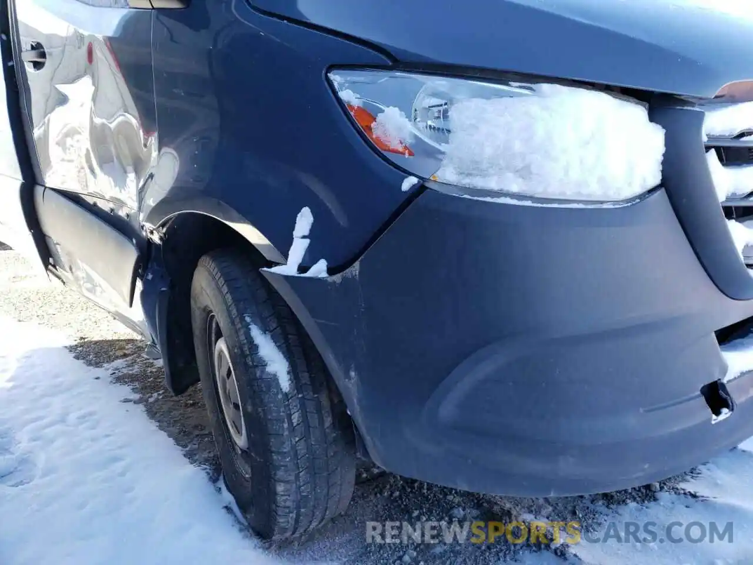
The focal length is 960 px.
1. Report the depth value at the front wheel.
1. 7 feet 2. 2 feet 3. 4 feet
1. 7 feet
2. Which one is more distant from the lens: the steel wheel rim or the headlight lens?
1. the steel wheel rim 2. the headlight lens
1. the steel wheel rim
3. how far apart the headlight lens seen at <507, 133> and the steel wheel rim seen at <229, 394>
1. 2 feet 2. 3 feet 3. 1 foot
2. 3 feet
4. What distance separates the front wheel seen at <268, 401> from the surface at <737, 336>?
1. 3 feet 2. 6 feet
1. 3 feet
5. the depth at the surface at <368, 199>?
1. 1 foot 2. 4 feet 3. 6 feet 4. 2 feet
3. 6 feet
